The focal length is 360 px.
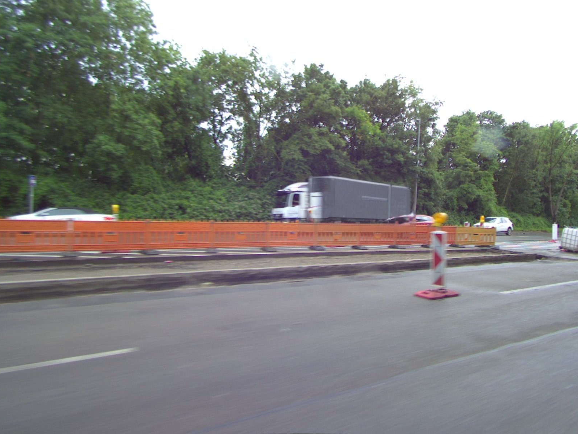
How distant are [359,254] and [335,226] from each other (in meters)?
1.77

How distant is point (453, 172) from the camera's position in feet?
128

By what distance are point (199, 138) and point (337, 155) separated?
11.5 meters

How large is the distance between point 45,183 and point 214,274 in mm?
17921

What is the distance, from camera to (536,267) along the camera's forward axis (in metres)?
10.8

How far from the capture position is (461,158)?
3942cm

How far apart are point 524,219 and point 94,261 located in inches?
1956

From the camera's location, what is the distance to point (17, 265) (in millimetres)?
9734

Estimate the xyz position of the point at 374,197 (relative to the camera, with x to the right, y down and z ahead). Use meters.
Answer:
(6.33, -1.41, 26.12)

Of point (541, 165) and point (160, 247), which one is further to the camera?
point (541, 165)

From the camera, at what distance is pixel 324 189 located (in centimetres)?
2406

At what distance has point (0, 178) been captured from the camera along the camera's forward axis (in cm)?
2204

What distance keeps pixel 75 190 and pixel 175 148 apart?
38.3 feet

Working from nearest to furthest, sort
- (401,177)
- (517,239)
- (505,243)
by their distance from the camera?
(505,243)
(517,239)
(401,177)

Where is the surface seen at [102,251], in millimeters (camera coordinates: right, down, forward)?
(-5956, 1061, 11633)

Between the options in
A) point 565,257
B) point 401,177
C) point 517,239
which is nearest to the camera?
point 565,257

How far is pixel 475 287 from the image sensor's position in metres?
7.59

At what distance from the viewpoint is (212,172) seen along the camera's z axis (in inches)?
1165

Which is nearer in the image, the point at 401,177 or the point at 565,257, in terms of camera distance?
the point at 565,257

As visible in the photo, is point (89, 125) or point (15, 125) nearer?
point (15, 125)

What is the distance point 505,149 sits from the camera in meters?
43.7

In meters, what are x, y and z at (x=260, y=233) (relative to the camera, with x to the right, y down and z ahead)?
(-1.11, 0.61, 14.02)

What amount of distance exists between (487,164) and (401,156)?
1677 cm
